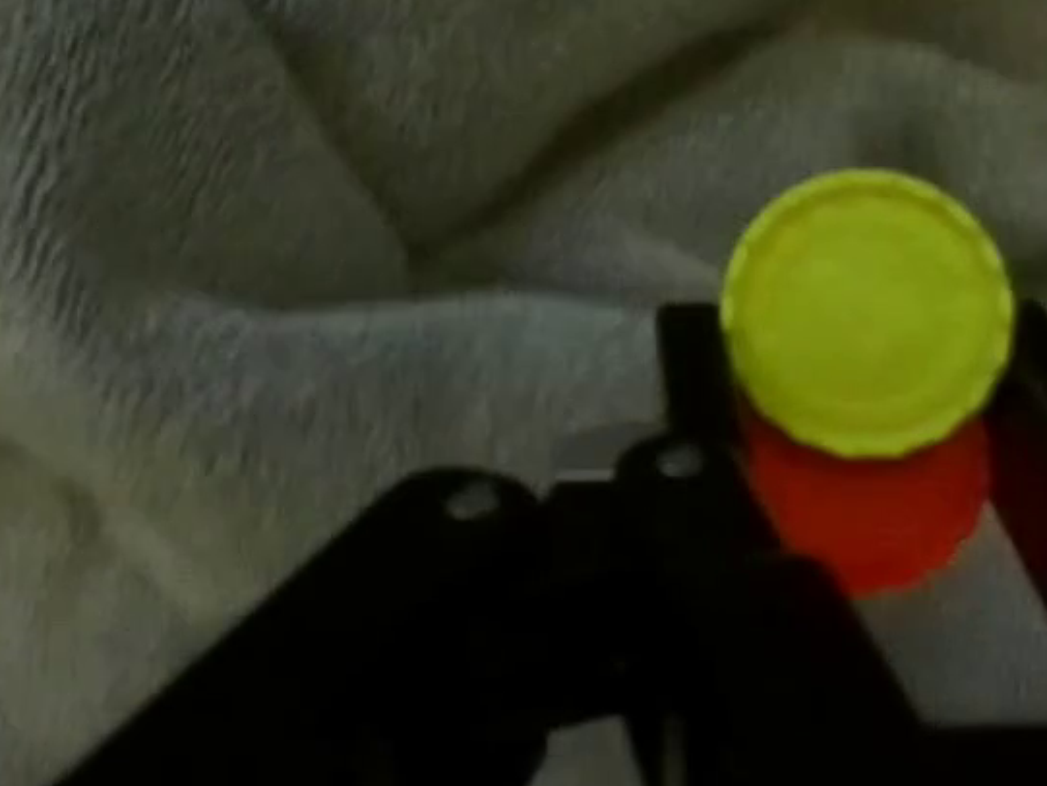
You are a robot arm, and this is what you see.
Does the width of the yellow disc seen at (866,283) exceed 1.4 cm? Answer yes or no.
Yes
